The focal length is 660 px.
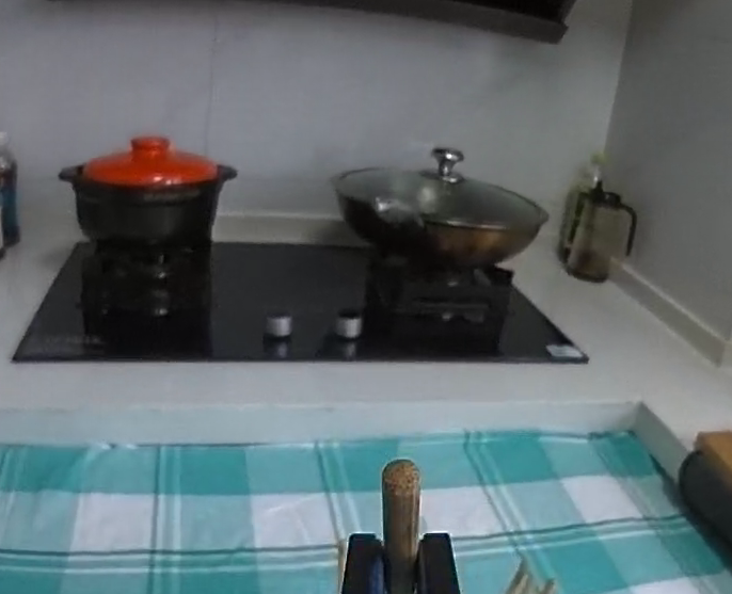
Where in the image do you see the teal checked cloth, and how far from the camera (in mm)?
(79, 588), 480 mm

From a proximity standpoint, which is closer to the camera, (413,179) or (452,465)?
(452,465)

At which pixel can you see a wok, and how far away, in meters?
(442, 214), 0.850 meters

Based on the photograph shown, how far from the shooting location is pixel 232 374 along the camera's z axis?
0.73 metres

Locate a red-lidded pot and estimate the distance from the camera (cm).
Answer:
(148, 198), 80.0 cm

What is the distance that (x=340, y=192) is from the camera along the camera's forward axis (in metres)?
0.92

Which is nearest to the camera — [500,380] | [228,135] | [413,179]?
[500,380]

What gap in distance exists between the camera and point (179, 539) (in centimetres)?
55.3

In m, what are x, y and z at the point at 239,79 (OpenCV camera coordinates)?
(-0.220, -0.383, 1.095)

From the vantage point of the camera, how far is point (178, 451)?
66.6 cm

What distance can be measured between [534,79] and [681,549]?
35.64 inches

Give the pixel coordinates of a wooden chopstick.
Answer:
(399, 513)

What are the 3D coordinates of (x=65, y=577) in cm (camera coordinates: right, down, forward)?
(-26.2, 23.1, 48.6)

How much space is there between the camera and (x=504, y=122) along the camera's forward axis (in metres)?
1.22

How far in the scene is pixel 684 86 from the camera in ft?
3.35

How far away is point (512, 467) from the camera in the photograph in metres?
0.71

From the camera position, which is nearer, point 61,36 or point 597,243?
point 61,36

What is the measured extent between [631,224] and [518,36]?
410mm

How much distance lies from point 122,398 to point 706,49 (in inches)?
40.60

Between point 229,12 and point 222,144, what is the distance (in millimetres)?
238

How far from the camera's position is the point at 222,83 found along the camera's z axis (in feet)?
3.58
